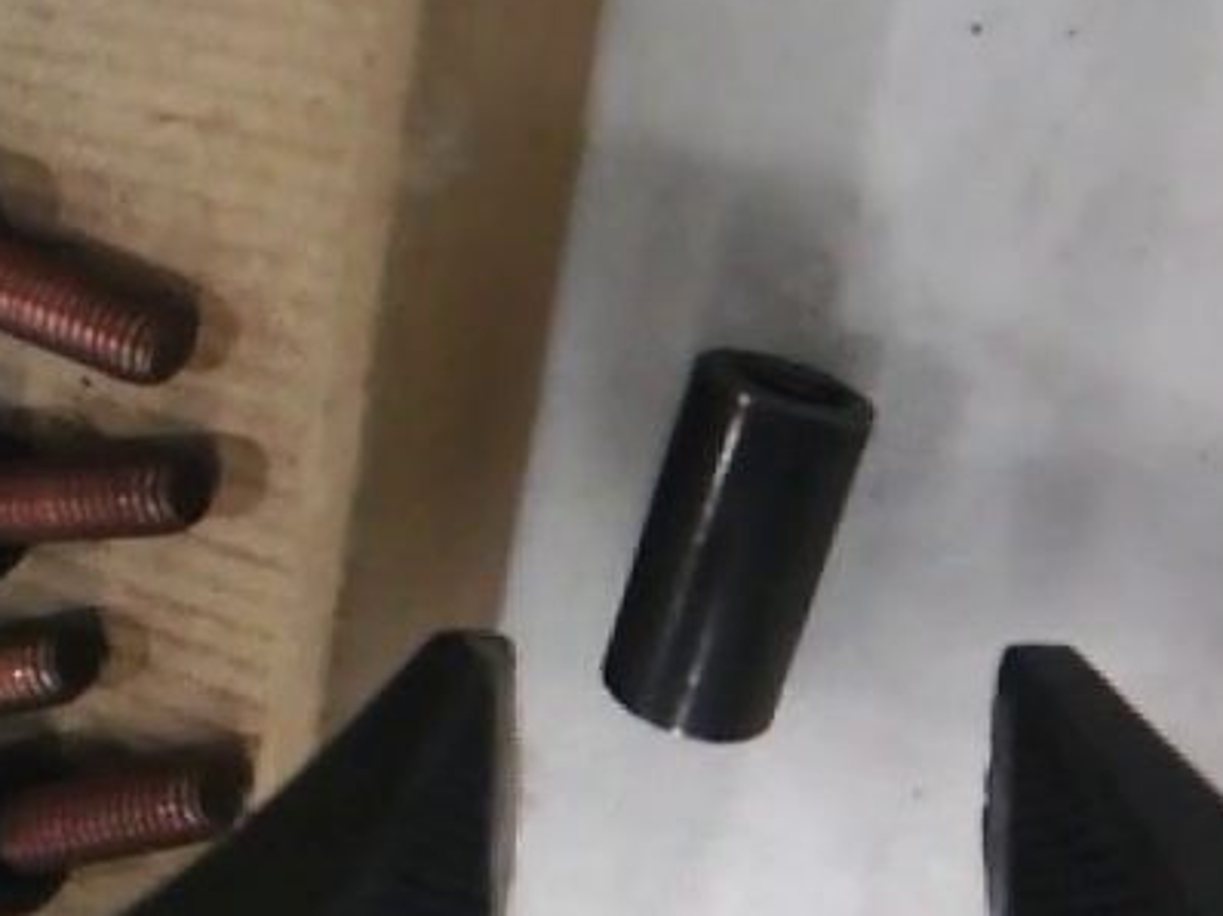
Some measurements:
distance from the black sleeve seen at [739, 542] to the cardboard box seen at [145, 35]: 0.087 m
the black sleeve span across: 0.017 m
the black sleeve size along longest axis: 0.036 m
the black sleeve camera depth: 0.139 m
